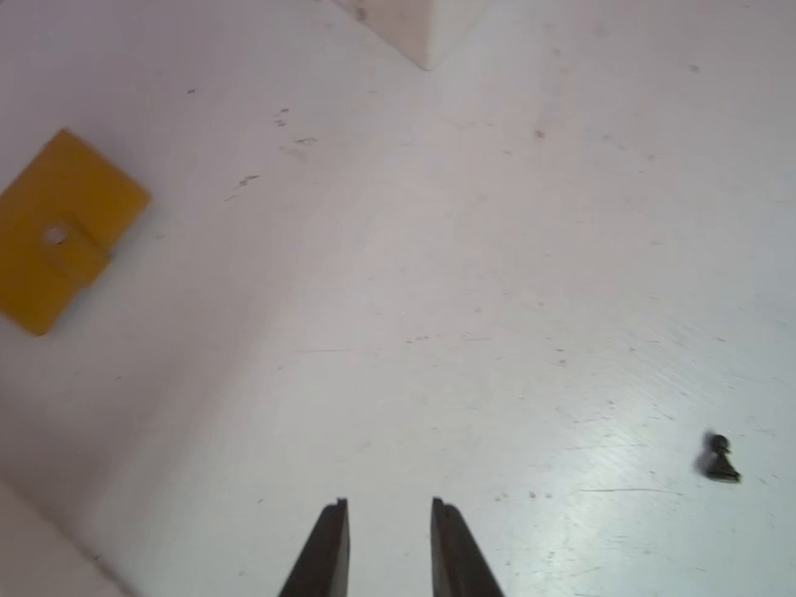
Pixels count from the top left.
> Distance from the end of the fingers to the yellow wallet, please. Report lengths in m. Format: JSON
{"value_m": 0.269}
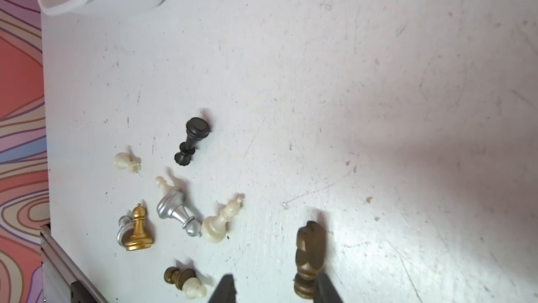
> Distance from the end of the fingers to the white pawn at [214, 226], please. Report lengths in m. Format: JSON
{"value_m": 0.123}
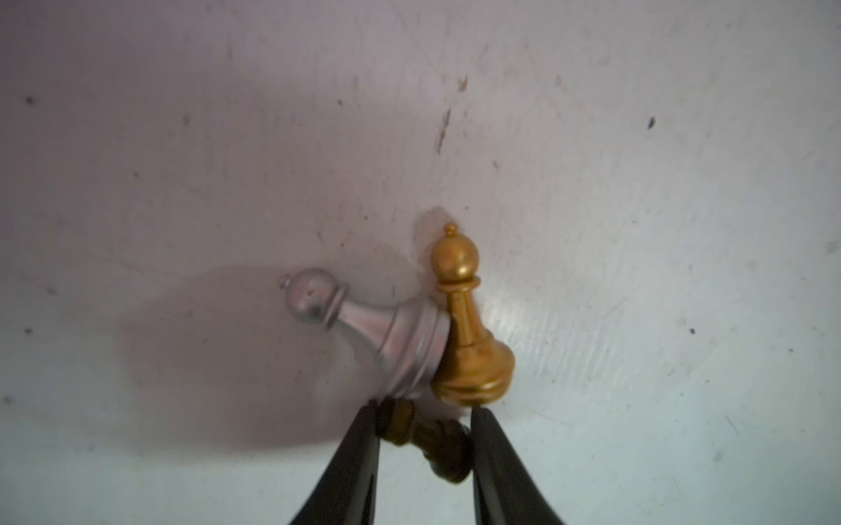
> Distance from the end of the fingers to the gold pawn at [471, 379], please. Report lengths in m. Format: JSON
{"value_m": 0.028}
